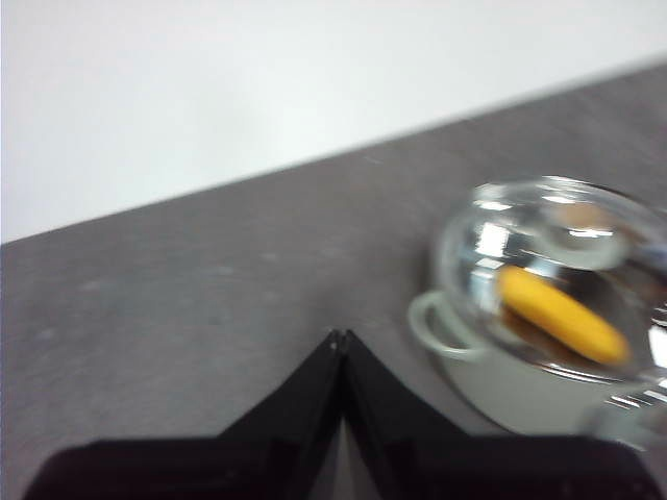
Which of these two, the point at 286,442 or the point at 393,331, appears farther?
the point at 393,331

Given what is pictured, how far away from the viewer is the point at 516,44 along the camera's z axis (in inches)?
31.67

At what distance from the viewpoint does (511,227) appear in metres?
0.518

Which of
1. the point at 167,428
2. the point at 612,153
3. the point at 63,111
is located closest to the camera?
the point at 167,428

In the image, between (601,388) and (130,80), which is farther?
(130,80)

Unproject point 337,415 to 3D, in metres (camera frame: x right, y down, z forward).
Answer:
(-0.001, 0.039, 0.111)

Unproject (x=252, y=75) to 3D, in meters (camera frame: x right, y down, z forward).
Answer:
(-0.131, -0.259, 0.701)

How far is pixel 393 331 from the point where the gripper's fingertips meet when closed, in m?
0.445

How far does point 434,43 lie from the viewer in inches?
29.76

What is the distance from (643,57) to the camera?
91.0cm

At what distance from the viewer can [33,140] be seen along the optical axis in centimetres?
66.4

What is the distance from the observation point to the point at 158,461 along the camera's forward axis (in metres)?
0.054

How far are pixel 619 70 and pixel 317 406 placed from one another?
105.4 centimetres

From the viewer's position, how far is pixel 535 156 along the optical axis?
2.516 feet

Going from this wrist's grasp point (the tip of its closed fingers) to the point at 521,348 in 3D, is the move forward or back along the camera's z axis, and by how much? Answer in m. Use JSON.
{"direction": "forward", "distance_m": 0.253}

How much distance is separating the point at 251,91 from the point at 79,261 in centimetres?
36.3

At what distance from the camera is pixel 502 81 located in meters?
0.846

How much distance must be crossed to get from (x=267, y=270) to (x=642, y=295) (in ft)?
1.461

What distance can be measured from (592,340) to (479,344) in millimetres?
122

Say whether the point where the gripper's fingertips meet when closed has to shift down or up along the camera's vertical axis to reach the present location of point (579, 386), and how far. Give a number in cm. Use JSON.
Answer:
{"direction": "down", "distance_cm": 7.6}

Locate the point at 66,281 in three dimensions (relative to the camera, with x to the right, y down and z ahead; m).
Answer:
(-0.396, 0.045, 0.685)

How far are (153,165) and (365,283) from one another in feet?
1.284

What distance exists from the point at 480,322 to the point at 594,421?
0.381 feet

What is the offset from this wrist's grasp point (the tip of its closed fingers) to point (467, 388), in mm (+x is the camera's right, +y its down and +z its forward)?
(122, 106, 326)

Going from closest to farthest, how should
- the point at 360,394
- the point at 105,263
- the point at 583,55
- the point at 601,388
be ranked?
the point at 360,394, the point at 601,388, the point at 105,263, the point at 583,55

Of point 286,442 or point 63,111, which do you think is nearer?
point 286,442

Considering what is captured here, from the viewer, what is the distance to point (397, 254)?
2.150ft
